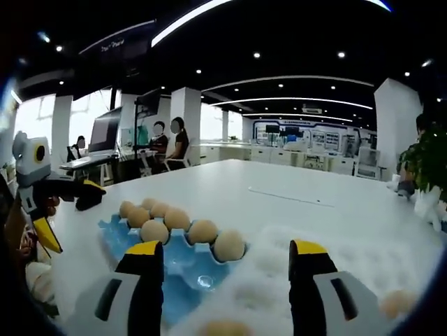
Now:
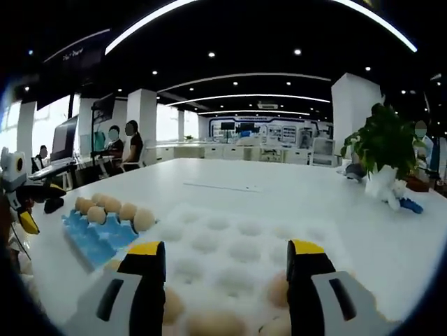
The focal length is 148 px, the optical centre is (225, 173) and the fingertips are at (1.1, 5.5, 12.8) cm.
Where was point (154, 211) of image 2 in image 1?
[215, 222]
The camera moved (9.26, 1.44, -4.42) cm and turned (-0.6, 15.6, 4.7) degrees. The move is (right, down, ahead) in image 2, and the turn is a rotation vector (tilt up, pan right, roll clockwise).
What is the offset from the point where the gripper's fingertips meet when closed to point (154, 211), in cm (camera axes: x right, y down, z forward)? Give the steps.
Match in image 1: (215, 222)
Lens distortion: too large to triangulate
Depth ≈ 32.0 cm
Right of the camera ≈ -17.3 cm
Down from the camera ≈ 9.2 cm
From the fingertips = (right, down, depth) − fingertips = (-17.3, 9.2, 32.0) − (1.1, 5.5, 12.8) = (-18.4, 3.7, 19.2) cm
Between the fingers? no
